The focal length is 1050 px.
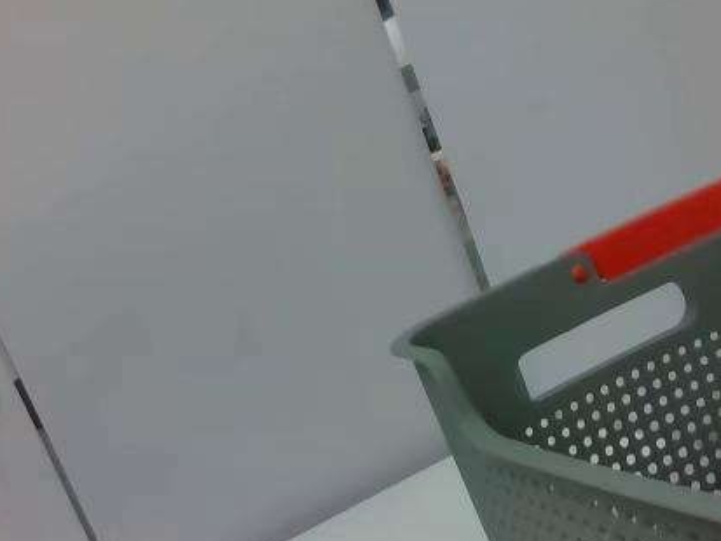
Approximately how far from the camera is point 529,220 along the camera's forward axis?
0.875 meters

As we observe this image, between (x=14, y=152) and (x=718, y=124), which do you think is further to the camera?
(x=14, y=152)

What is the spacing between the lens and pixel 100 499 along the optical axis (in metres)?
0.848

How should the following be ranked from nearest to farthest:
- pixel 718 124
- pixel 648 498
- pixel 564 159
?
pixel 648 498
pixel 718 124
pixel 564 159

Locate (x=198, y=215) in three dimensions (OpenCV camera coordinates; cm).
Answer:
(-13.2, -4.4, 86.2)

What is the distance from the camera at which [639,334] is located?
0.800m

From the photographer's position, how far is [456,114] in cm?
90.0

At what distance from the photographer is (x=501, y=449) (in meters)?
0.402

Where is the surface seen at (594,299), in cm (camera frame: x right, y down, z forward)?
(12.0, 1.5, 54.4)

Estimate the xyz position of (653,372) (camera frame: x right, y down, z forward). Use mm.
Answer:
(154, 54, 555)

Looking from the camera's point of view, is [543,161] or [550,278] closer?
[550,278]

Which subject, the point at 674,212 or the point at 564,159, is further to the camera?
the point at 564,159

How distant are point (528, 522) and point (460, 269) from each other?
52.6 centimetres

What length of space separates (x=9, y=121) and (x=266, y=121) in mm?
199

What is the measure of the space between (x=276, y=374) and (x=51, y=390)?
7.15 inches

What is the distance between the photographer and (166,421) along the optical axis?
86.1 cm

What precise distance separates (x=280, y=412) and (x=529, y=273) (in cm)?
40.8

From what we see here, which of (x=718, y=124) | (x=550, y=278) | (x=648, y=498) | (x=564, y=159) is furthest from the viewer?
(x=564, y=159)

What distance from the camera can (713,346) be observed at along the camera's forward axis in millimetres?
564

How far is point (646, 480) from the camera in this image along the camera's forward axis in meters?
0.327

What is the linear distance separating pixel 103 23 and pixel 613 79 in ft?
1.274

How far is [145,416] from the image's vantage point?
2.807 ft

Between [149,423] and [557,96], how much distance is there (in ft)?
1.350
